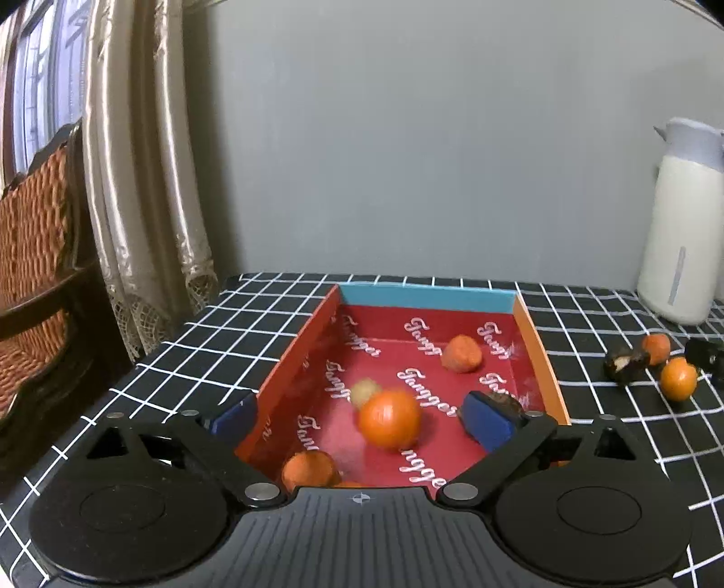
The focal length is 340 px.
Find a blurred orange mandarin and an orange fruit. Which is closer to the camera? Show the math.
Blurred orange mandarin: at (389, 418), depth ≈ 18.8 cm
Orange fruit: at (462, 354), depth ≈ 26.2 cm
Compare the depths: 18.8 < 26.2
Closer to the camera: blurred orange mandarin
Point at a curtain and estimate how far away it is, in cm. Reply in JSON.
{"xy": [145, 181], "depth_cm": 44.8}
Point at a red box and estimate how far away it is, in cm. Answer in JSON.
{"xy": [541, 357], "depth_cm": 19.5}
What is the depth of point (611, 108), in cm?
31.0
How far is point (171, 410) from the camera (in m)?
0.24
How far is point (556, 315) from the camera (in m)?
0.34
